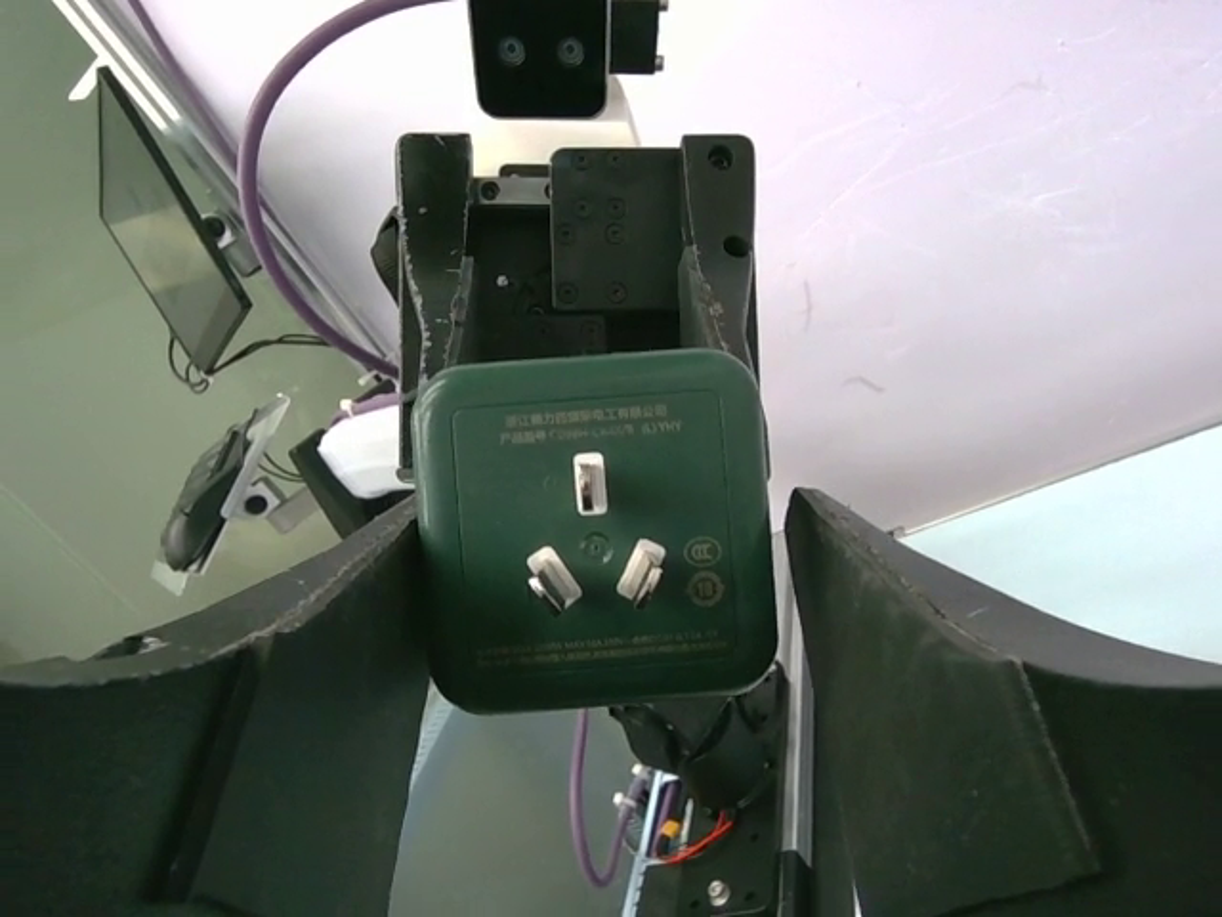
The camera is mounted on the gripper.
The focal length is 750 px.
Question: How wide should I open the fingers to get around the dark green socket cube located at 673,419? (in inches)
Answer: 2.2

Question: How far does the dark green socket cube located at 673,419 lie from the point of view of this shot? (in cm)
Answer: 11.9

